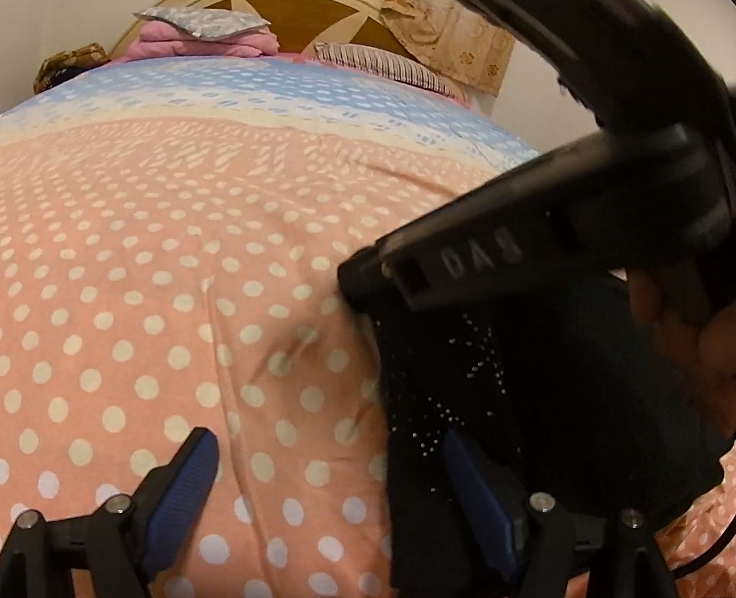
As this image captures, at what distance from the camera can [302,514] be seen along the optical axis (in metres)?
0.10

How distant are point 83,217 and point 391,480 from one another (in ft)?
0.74

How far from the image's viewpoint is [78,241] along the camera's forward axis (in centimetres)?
14.8

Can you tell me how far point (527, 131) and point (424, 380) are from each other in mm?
2250

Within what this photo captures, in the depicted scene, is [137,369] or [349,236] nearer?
[137,369]

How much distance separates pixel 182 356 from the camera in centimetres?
12.2

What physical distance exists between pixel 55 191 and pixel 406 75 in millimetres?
1515

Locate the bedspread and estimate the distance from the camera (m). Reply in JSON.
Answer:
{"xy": [121, 304], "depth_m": 0.129}

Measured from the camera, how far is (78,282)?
12.8 centimetres

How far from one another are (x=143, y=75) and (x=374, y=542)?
968 mm

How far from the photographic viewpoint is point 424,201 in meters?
0.24

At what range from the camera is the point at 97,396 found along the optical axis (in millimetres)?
97

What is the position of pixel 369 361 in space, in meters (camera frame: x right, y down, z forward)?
(0.001, 0.027, 0.148)

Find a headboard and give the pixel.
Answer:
(316,13)

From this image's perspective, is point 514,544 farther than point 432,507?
No

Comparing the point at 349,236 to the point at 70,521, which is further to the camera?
the point at 349,236

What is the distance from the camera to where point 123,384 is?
105mm

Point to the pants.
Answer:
[541, 394]

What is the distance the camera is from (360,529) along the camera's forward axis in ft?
0.32

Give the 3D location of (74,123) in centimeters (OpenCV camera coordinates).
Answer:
(-36.6, -24.9, 29.3)
